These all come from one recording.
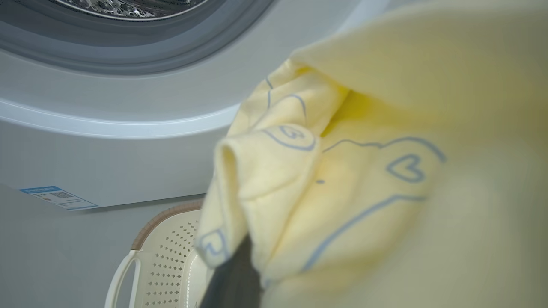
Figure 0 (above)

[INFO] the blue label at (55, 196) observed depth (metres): 0.34
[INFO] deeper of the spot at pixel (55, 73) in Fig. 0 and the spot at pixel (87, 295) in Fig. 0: spot at pixel (87, 295) in Fig. 0
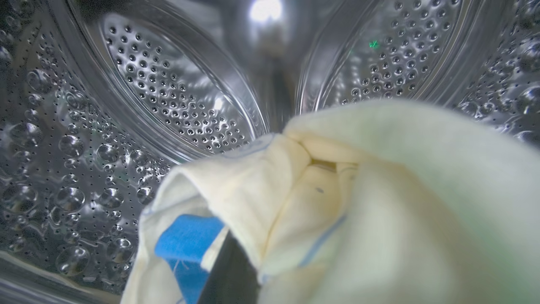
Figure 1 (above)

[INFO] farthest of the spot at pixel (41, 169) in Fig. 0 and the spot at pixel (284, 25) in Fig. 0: spot at pixel (41, 169) in Fig. 0
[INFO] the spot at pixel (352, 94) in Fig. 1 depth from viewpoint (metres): 0.29
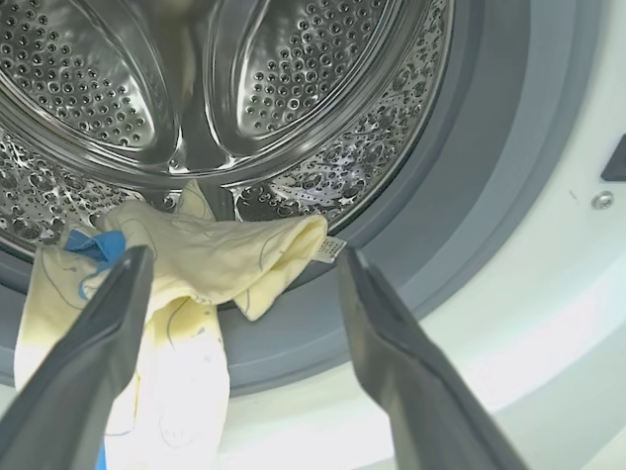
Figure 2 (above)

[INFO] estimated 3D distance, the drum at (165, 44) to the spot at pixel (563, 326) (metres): 0.44
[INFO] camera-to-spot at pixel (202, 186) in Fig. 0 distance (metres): 0.40
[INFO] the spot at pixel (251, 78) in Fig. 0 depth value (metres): 0.23
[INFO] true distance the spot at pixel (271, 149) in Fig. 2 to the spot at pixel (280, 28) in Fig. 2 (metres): 0.15
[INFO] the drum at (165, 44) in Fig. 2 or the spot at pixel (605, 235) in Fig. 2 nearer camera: spot at pixel (605, 235) in Fig. 2
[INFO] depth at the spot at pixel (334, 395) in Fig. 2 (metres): 0.31
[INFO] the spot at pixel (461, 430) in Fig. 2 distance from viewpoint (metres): 0.07
